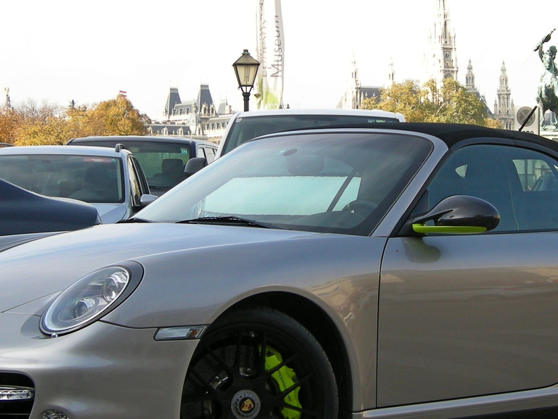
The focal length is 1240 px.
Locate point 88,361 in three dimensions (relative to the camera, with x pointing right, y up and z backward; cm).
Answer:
(-59, -47, -381)

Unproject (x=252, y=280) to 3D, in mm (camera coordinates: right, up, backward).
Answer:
(-89, -238, -4145)

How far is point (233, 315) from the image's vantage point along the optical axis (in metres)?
4.10

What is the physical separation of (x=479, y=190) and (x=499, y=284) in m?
0.47

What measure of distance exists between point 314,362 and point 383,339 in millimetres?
333

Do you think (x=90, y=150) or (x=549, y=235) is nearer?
(x=549, y=235)

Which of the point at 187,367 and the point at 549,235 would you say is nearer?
the point at 187,367

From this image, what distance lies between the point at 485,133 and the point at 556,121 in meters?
44.4

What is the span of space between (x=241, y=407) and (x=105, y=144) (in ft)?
41.5

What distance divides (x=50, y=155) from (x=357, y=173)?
7.36 meters

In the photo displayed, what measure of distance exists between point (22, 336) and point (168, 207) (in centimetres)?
149

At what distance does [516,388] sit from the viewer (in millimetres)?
4911

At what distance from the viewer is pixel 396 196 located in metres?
4.76

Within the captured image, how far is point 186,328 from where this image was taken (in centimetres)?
396

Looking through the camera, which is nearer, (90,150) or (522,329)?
(522,329)

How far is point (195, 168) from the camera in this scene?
12790mm

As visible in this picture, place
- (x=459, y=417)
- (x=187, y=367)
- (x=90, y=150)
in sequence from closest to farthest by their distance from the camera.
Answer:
(x=187, y=367)
(x=459, y=417)
(x=90, y=150)

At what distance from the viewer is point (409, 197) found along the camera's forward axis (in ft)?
15.6

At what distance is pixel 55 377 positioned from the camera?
377 cm

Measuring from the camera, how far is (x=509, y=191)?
17.0ft

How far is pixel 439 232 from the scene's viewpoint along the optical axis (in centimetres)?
460

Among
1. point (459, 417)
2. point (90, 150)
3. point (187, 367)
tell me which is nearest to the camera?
point (187, 367)

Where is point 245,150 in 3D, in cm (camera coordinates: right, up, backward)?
(-15, 27, -560)
